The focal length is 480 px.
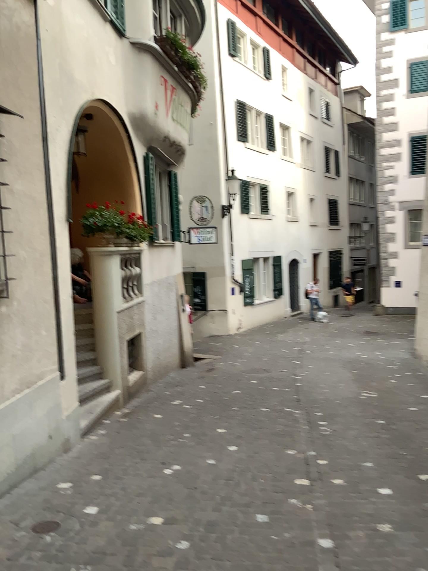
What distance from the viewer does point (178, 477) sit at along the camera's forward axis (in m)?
4.04

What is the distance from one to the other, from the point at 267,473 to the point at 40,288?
2.65m

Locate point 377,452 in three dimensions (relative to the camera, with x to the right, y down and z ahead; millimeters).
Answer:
(1556, 1624, 4582)

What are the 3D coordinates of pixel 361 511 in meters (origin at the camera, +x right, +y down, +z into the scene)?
(1.05, 1.63, 3.42)

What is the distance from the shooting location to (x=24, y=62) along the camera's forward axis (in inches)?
163

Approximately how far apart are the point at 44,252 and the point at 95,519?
2.42 m

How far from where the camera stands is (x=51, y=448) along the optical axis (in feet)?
14.7

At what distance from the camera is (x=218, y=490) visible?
3.78 meters

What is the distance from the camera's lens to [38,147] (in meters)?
4.28

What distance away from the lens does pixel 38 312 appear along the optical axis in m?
4.37

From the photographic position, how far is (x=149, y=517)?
3314 millimetres

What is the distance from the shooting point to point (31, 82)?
420cm

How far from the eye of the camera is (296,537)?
10.0 feet

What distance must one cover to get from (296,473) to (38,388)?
2.42 m

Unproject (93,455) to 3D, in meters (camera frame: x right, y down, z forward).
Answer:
(-1.16, 1.63, 4.55)
